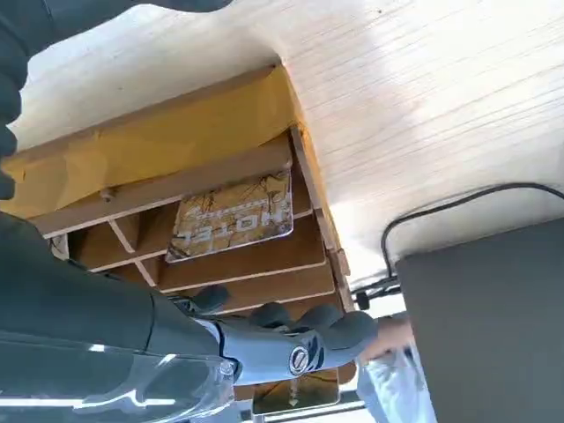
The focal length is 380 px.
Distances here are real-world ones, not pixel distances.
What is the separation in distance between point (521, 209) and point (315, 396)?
26.7cm

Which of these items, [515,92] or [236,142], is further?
[515,92]

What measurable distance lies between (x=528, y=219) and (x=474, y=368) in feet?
0.52

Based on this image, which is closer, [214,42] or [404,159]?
[214,42]

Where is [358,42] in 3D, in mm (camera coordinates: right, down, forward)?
(41, -91, 206)

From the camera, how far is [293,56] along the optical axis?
0.21 meters

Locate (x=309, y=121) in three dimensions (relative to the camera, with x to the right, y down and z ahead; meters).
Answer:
(0.018, -0.058, 0.247)

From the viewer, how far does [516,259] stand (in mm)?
361

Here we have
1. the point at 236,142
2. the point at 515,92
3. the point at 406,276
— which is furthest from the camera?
the point at 406,276

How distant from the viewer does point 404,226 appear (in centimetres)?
36.8

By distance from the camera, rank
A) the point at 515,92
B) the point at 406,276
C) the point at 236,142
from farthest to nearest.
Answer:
the point at 406,276
the point at 515,92
the point at 236,142

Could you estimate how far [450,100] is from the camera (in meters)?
0.24

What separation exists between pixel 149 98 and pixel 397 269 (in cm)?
30.7

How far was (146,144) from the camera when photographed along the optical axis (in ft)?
0.67

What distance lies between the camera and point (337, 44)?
0.20 metres

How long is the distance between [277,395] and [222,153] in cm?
14.0

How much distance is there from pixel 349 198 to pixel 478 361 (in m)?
0.17

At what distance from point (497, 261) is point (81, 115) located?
37.2 cm

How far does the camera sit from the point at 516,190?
1.092 feet

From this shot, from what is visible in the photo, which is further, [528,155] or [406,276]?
[406,276]

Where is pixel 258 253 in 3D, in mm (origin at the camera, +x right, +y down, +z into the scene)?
(-13, 24, 215)

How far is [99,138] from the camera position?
0.22 metres

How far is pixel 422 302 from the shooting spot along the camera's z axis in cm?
37.1
